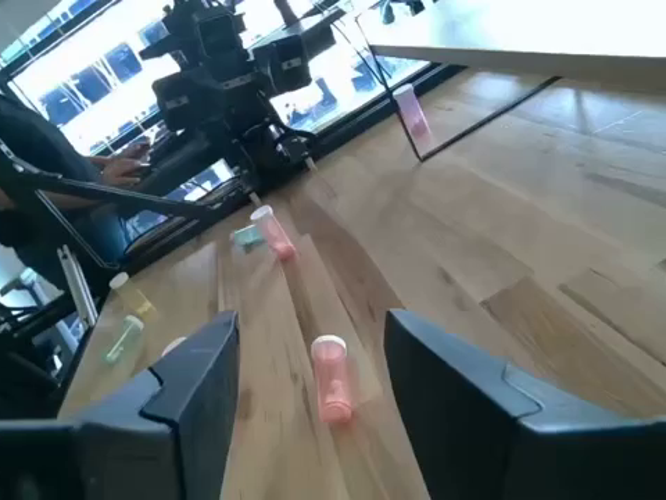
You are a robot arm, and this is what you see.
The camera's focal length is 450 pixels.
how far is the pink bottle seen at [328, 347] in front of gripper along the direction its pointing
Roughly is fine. Approximately 8 in.
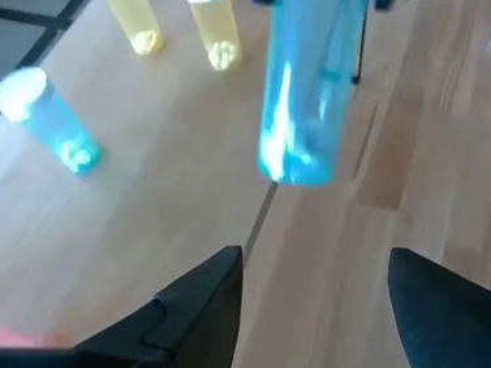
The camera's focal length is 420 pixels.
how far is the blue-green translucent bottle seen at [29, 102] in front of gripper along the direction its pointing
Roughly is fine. Approximately 4 in.
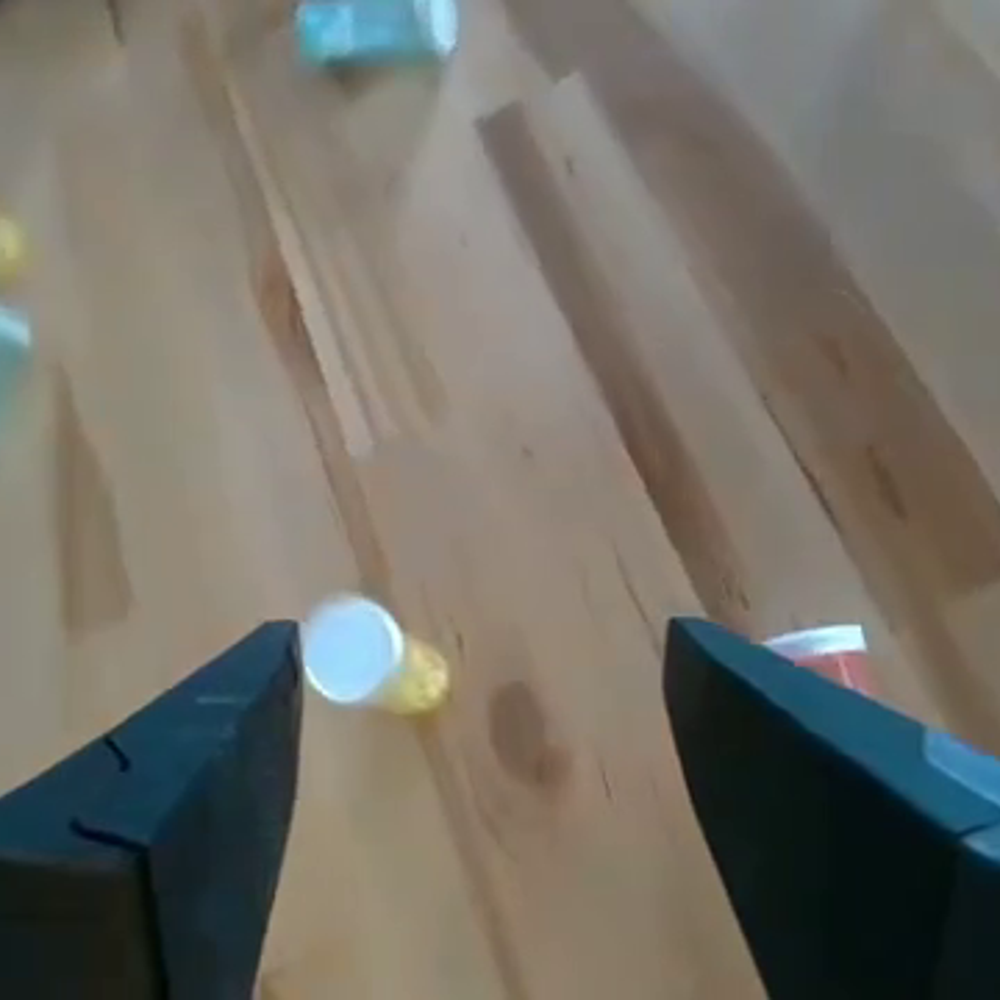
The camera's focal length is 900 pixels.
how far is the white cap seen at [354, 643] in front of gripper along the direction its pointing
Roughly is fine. Approximately 4 in.
